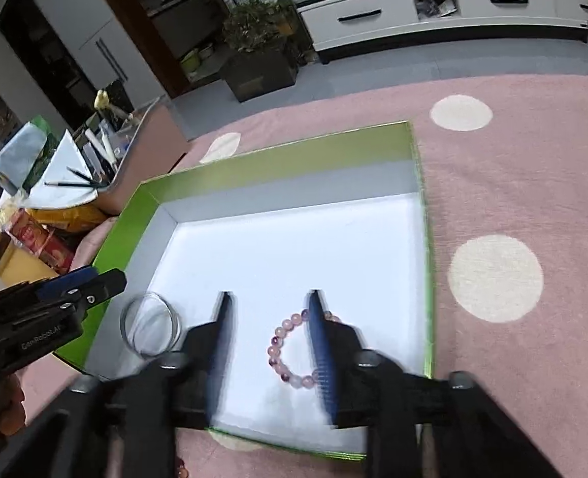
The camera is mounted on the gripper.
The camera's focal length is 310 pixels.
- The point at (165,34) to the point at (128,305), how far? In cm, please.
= 301.8
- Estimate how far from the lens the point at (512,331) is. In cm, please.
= 15.6
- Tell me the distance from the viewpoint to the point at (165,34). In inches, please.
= 90.6
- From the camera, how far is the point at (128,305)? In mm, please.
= 279
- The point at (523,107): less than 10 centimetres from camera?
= No.
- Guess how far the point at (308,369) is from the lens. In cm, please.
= 19.6
